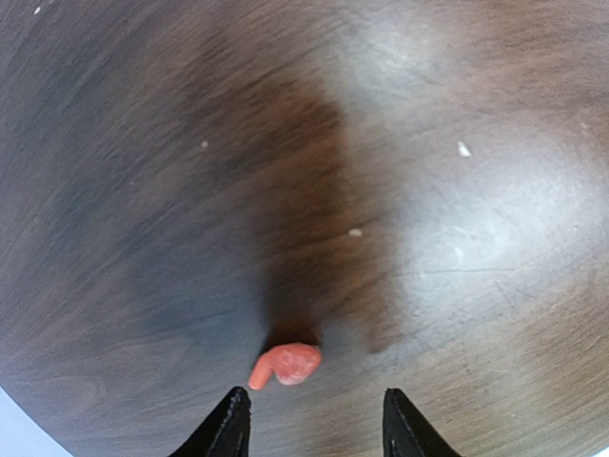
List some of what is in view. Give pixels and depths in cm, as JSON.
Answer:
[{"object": "red earbud", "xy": [288, 364], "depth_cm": 10.1}]

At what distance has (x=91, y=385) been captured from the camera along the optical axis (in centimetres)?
13.7

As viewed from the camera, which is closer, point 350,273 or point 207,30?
point 207,30

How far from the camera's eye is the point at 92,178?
0.296 ft

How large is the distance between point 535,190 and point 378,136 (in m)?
0.052

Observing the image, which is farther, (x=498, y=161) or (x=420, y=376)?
(x=420, y=376)

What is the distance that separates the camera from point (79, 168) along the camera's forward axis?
0.089 meters

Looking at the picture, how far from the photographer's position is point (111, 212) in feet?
0.310

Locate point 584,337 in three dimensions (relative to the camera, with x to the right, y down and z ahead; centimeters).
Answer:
(11.9, 4.4, 10.1)

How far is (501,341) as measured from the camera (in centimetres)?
10.3

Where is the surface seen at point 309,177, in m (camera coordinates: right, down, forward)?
(-0.001, -0.016, 0.086)

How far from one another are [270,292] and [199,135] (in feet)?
0.173

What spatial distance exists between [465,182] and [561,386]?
0.123 m

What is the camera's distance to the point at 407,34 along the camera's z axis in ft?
0.225

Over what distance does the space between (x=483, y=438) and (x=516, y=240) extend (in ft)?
0.378

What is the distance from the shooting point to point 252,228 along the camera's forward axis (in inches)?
3.65

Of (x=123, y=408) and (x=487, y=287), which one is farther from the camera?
(x=123, y=408)

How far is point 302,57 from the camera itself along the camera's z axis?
0.240 ft
